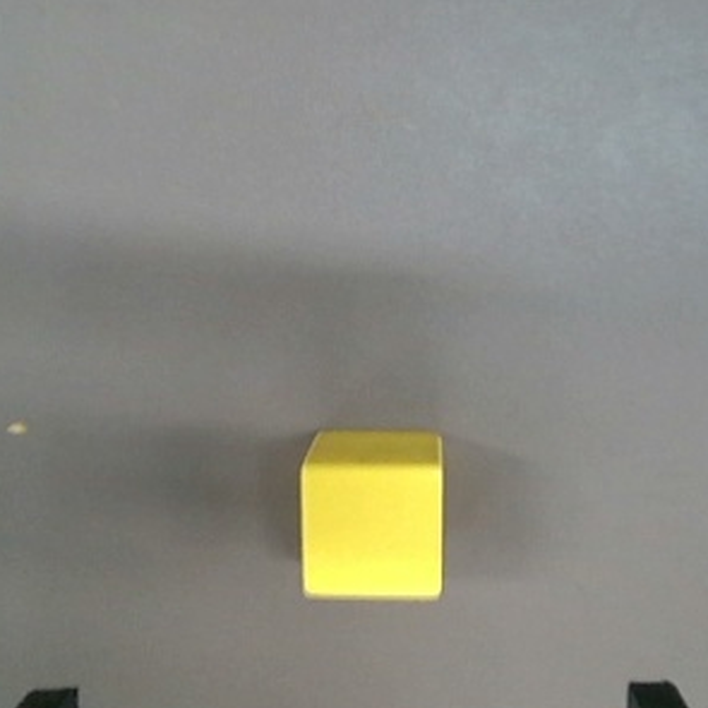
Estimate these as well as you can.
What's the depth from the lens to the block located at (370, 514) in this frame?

Relative to the camera, the block located at (370, 514) sits at a depth of 313 mm.

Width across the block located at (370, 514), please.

To grasp the block located at (370, 514), the gripper must open about 48 mm.

